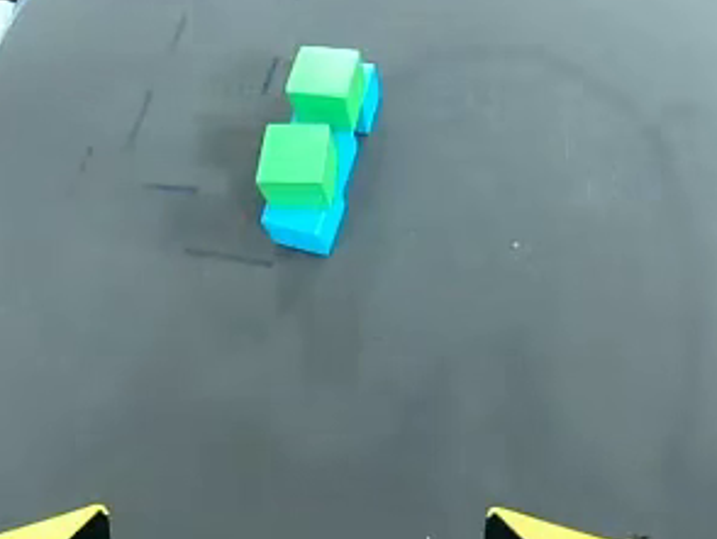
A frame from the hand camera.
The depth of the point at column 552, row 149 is 271 mm.
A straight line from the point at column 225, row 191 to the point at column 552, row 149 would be 186 mm long.
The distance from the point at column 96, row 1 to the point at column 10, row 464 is 378 mm.
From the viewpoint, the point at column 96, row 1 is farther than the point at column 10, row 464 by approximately 117 mm.
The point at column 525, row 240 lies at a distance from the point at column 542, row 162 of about 49 mm.
